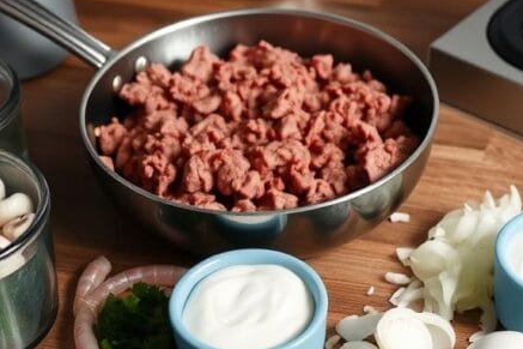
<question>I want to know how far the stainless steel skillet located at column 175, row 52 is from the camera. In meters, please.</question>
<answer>1.309m</answer>
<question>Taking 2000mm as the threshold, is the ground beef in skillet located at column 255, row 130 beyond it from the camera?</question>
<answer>No</answer>
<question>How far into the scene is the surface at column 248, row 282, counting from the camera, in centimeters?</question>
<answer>112.9cm</answer>
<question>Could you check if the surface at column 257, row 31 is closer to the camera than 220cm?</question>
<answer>Yes</answer>
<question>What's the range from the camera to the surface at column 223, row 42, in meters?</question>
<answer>1.322m</answer>
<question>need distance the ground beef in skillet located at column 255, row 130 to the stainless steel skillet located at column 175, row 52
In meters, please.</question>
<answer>0.111m</answer>
